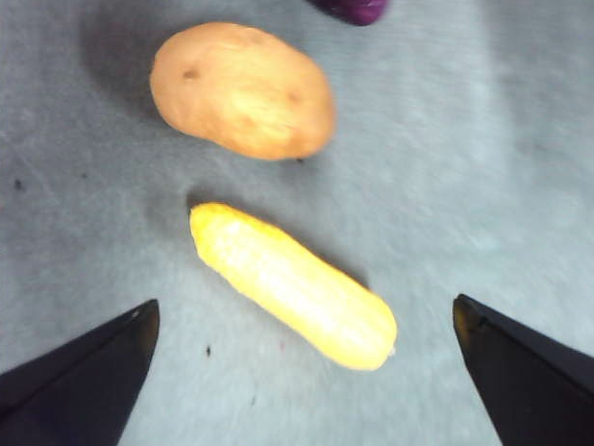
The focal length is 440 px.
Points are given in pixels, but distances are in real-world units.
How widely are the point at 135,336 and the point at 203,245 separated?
0.107 metres

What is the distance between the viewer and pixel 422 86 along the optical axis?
308 millimetres

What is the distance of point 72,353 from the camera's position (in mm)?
96

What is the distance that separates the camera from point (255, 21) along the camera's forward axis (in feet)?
0.868

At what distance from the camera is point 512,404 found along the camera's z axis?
0.102m

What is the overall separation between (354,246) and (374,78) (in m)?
0.115

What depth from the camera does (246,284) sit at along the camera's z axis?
0.220m

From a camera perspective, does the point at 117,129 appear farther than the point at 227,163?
No

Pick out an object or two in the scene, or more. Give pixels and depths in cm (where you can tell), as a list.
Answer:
- potato [244, 90]: 20.2 cm
- corn [292, 284]: 22.1 cm
- eggplant [348, 4]

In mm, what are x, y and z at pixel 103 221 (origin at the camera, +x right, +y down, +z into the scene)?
(-98, -1, 225)

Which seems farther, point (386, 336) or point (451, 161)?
point (451, 161)

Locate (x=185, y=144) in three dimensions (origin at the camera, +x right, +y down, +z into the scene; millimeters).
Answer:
(-62, -43, 244)

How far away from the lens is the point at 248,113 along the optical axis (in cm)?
20.4

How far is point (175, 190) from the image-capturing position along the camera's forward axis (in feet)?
0.788

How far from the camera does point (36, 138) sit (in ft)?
0.708

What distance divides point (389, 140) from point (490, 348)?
206 mm

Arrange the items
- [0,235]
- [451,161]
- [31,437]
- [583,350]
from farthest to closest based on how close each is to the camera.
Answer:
[583,350] > [451,161] > [0,235] > [31,437]

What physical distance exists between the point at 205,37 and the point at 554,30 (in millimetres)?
313
